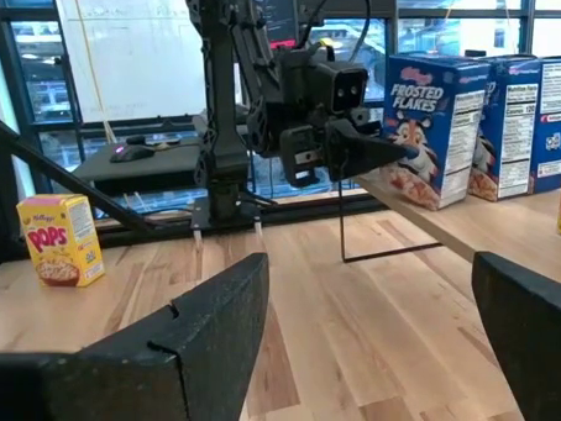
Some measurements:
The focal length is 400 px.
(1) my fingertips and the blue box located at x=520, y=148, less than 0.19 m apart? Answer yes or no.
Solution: no
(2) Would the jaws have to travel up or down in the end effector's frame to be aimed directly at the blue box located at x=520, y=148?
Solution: down
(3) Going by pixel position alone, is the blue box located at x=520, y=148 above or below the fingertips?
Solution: above
